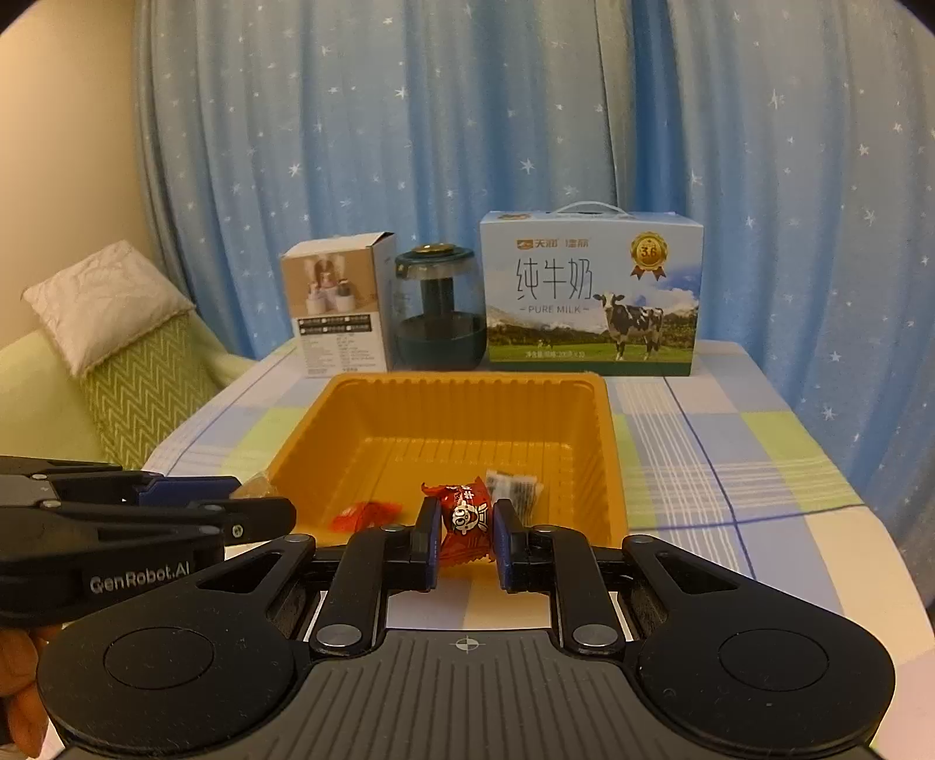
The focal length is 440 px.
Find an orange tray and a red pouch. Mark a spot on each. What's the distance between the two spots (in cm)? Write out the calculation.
Orange tray: at (378, 437), depth ≈ 45.9 cm
Red pouch: at (466, 505), depth ≈ 13.5 cm
Gap in the image plane ≈ 9.3 cm
Depth gap = 45.9 - 13.5 = 32.4 cm
Straight-line distance = sqrt(gap in the image plane^2 + depth gap^2) = sqrt(9.3^2 + 32.4^2) = 33.7 cm
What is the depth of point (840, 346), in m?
0.558
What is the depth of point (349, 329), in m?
0.578
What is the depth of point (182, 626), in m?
0.051
